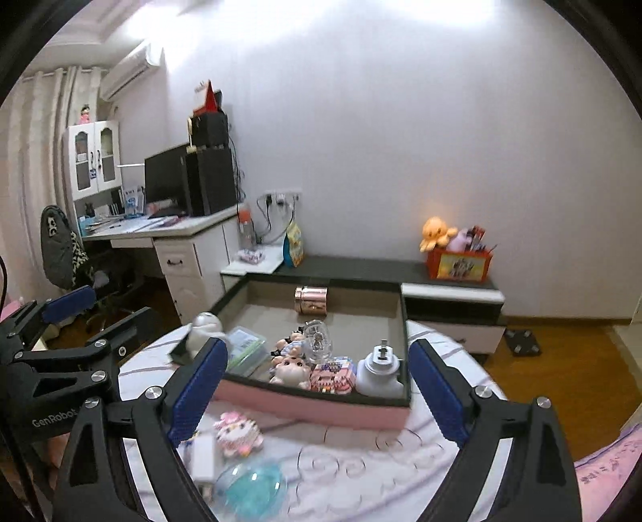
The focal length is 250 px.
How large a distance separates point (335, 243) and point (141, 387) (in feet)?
4.055

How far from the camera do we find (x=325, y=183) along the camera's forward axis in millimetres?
1257

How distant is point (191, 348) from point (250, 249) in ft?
3.928

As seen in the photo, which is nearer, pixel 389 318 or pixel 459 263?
pixel 389 318

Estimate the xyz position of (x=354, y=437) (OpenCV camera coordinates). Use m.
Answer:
(0.038, 0.162, 0.207)

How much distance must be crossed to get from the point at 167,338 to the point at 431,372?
1.314 ft

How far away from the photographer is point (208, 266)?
1.131 meters

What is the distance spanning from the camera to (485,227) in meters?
1.102

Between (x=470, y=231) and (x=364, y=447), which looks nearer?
(x=364, y=447)

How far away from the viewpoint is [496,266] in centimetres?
116.5

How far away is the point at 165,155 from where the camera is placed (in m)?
1.253

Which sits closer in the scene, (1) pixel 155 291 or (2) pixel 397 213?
(2) pixel 397 213

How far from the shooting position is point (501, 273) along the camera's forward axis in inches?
46.03

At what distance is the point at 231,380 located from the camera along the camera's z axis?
22.7 centimetres

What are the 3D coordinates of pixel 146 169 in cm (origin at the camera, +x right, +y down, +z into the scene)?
(-120.3, -75.0, 133.1)

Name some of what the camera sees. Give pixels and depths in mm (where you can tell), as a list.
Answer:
- teal ball [254, 484]
- white bottle [378, 371]: 234 mm

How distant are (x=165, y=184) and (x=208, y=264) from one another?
0.750 metres

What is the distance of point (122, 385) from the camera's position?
0.801 feet
